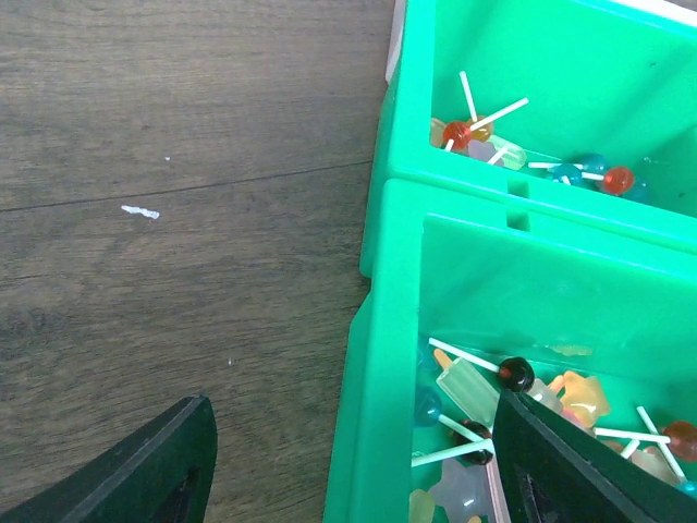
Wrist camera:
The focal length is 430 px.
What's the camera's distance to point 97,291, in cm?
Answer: 15.4 cm
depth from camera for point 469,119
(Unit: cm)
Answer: 21.2 cm
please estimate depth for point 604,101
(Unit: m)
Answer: 0.206 m
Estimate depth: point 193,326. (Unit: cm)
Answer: 15.6 cm
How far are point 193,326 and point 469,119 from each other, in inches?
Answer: 6.3 in
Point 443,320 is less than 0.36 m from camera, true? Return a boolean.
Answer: True
